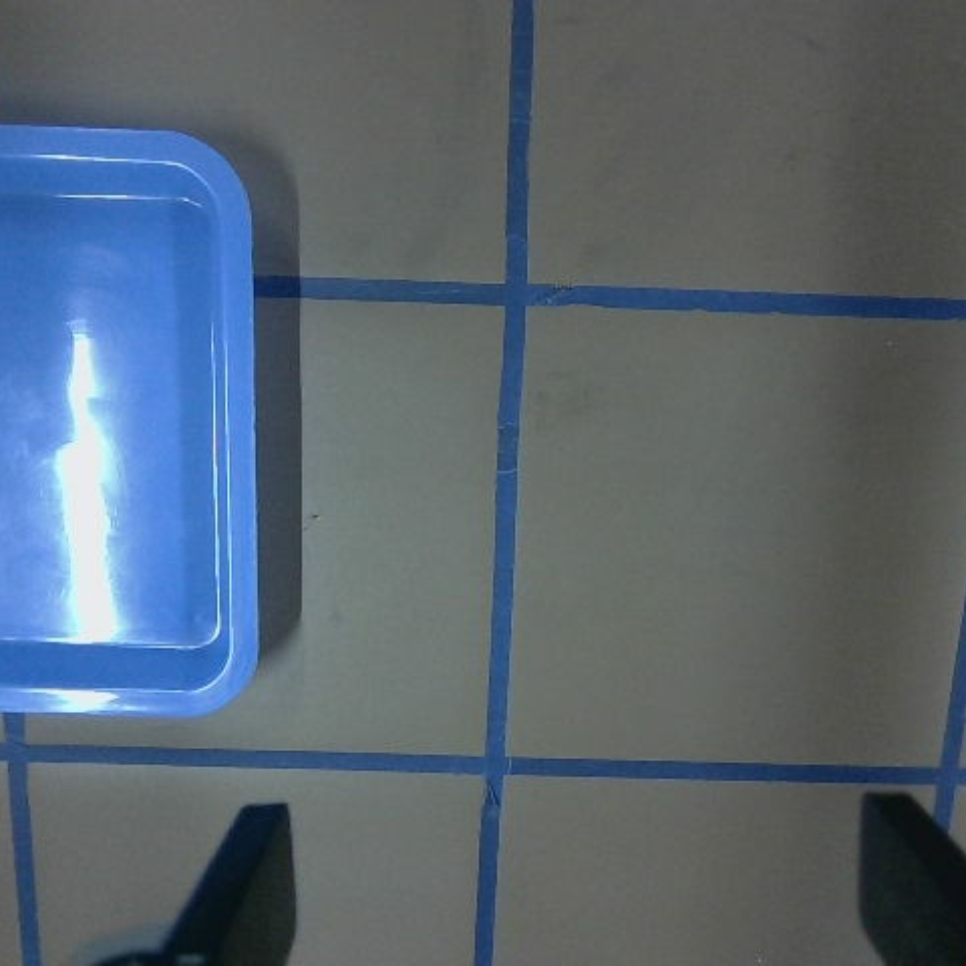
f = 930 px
Is the tray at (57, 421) further left than the gripper is? True or false?
=> true
How far in front of the tool tip does the tray sit along the tool axis, ignoring sideways offset?
=> 29.1 centimetres
In the picture from the camera on the wrist, what's the up/down difference between the tray and the gripper's direction line?
=> 6.1 centimetres up
